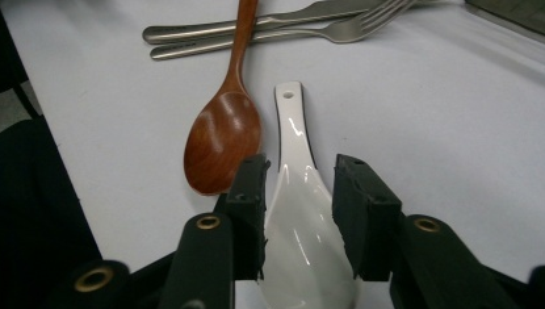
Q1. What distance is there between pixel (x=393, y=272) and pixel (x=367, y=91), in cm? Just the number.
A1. 12.1

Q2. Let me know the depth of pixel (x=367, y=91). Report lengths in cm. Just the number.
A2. 16.8

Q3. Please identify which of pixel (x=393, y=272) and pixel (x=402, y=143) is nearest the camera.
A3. pixel (x=393, y=272)

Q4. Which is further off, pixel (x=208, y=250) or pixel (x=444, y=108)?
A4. pixel (x=444, y=108)

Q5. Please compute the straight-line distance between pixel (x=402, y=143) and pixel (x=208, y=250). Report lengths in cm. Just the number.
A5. 12.2

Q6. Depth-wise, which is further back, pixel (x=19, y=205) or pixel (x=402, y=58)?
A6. pixel (x=19, y=205)

